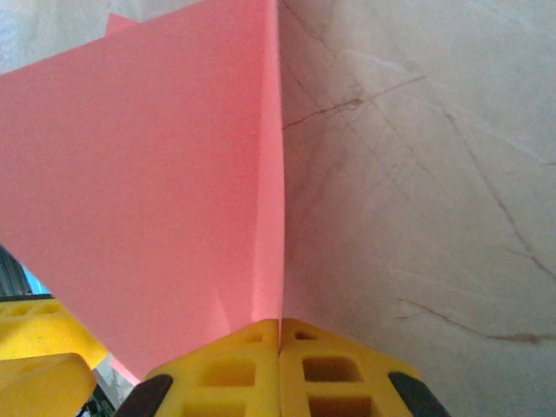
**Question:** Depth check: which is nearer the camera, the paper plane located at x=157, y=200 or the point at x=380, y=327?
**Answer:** point at x=380, y=327

